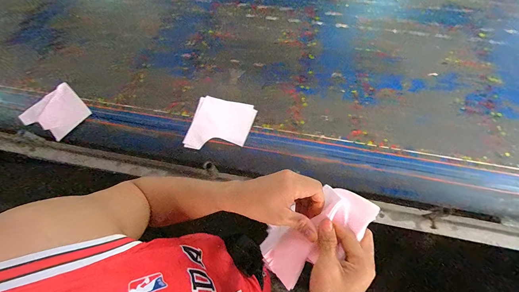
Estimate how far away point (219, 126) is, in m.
0.640
